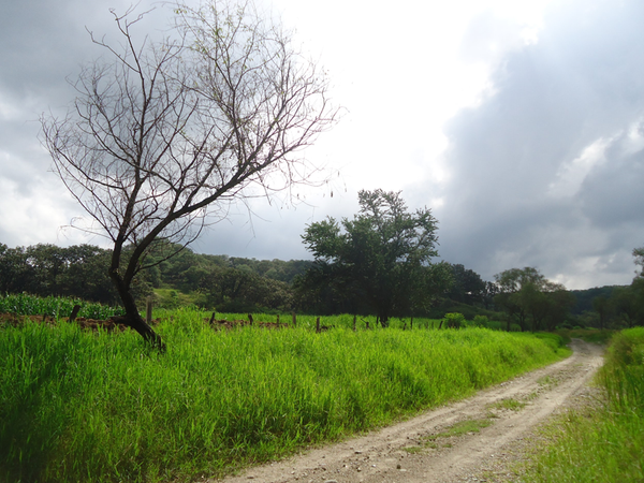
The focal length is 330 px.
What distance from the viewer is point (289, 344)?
784 centimetres

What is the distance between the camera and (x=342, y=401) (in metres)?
5.33

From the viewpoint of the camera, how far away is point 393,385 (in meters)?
6.46

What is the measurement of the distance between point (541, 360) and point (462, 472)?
15.8 m

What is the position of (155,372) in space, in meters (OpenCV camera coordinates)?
(-2.40, 1.89, 4.80)

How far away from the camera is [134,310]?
19.7 ft

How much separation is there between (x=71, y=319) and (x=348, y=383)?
229 inches

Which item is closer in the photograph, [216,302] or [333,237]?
[333,237]

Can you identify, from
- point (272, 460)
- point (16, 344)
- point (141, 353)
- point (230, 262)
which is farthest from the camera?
point (230, 262)

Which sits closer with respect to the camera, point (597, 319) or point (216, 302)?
point (216, 302)

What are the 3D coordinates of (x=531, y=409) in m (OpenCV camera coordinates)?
(4.13, 3.31, 6.59)

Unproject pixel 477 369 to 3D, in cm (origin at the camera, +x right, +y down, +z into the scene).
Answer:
(418, 346, 902)

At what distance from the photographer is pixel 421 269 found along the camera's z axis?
3156 cm

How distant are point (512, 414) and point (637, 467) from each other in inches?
153

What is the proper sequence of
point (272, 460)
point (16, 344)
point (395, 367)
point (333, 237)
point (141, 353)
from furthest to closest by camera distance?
point (333, 237), point (395, 367), point (141, 353), point (16, 344), point (272, 460)

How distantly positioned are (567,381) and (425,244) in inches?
890

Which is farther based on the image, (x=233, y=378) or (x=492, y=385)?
(x=492, y=385)

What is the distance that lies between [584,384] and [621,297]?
2234 inches

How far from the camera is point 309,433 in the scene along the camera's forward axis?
4578mm

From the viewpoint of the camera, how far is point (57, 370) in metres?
4.32

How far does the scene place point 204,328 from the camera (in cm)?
831

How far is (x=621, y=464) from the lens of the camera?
2.79 meters

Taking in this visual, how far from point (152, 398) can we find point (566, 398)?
8.60 m
